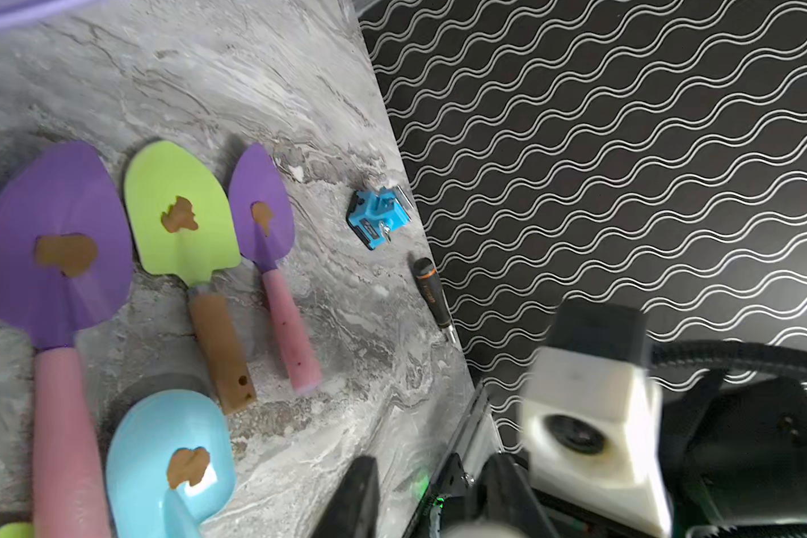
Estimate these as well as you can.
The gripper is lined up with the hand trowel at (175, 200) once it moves 197 mm left and 0 mm up.
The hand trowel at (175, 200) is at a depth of 286 mm.
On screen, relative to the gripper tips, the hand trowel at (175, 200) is higher.
